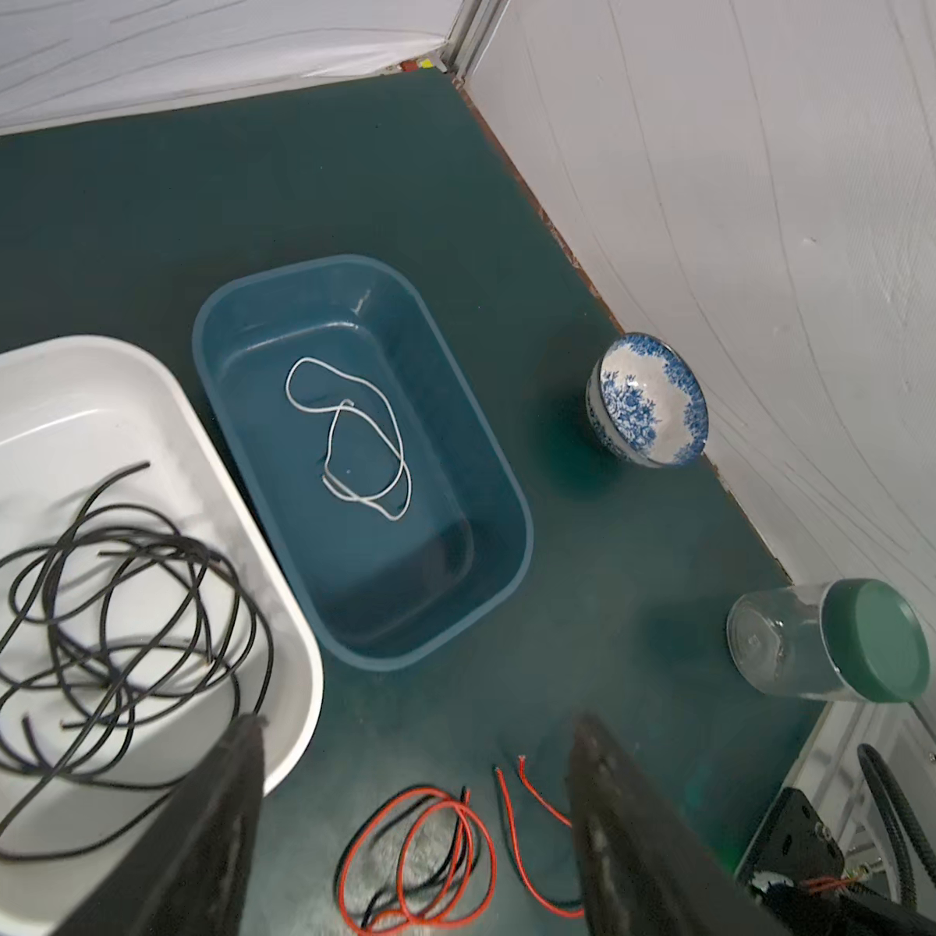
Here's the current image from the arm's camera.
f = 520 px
the blue bin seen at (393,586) L-R distance from jaws:
0.9 centimeters to the left
range to the blue bin:
37.2 centimeters
